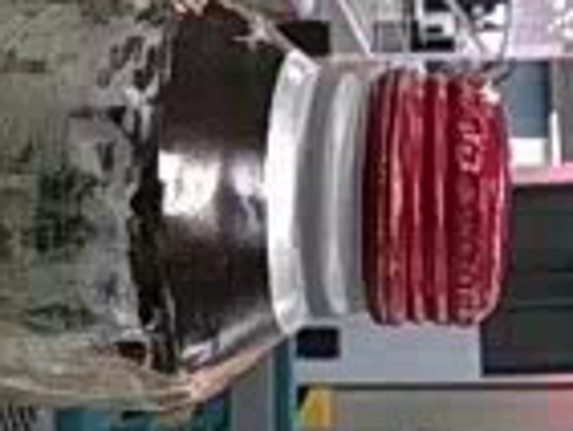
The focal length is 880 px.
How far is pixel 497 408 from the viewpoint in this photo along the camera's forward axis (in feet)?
7.241

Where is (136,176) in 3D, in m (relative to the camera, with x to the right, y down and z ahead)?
(-0.019, -0.005, 0.117)

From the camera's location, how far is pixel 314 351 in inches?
70.84

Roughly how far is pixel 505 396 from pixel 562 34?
916 millimetres

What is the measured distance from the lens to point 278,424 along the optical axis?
0.563m

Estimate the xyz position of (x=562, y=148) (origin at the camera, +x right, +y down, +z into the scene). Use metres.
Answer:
(2.352, -0.567, 7.274)

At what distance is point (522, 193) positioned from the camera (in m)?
1.572

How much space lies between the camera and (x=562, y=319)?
1.480 meters

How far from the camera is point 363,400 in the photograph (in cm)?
227.8

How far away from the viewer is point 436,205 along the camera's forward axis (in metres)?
0.130

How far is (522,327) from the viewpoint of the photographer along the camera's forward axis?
1.499 metres

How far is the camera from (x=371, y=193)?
0.132 meters

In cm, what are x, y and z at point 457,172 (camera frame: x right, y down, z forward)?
(2.6, -0.6, 13.0)
